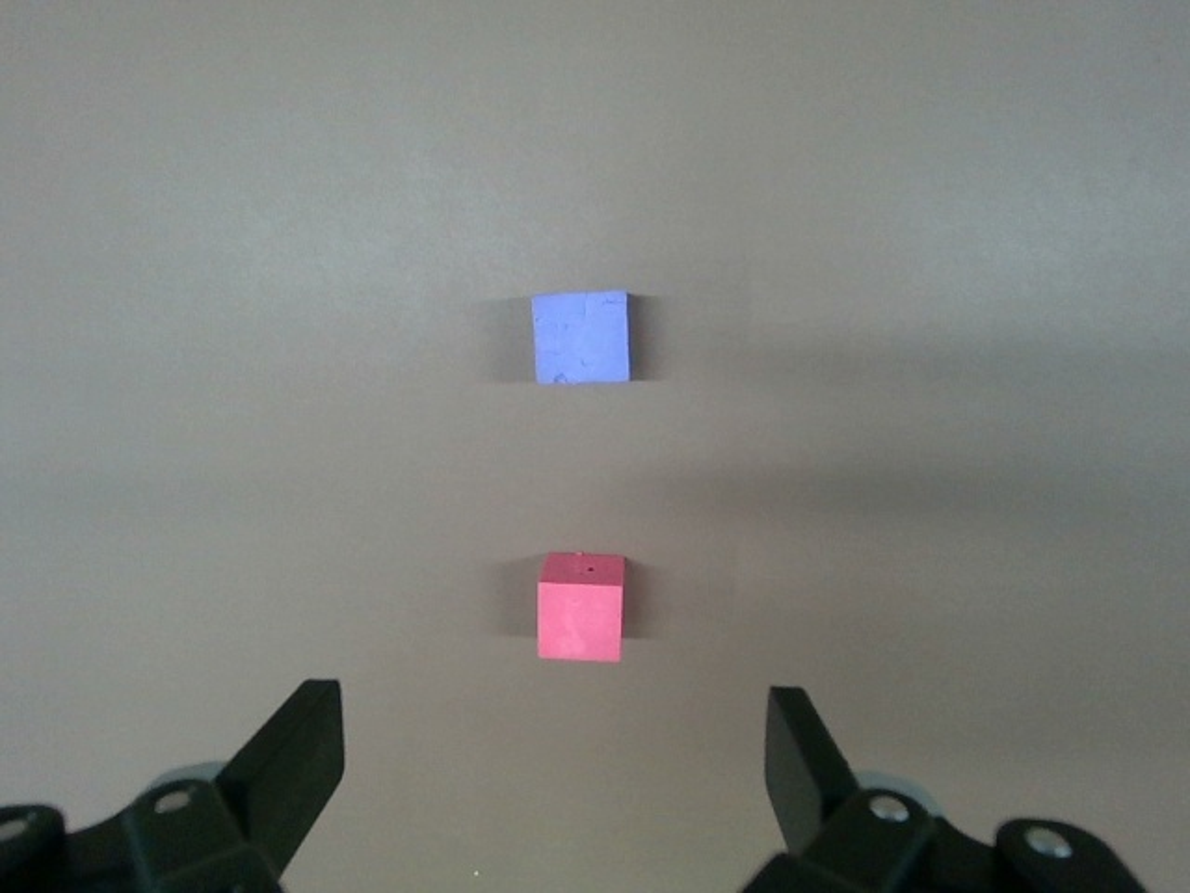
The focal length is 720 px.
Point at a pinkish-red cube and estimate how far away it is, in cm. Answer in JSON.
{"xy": [581, 586], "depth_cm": 51.2}
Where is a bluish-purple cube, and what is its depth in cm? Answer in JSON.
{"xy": [581, 326], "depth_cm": 46.9}
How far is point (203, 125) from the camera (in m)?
0.509
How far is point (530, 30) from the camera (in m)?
0.487
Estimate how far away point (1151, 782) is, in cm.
58.7
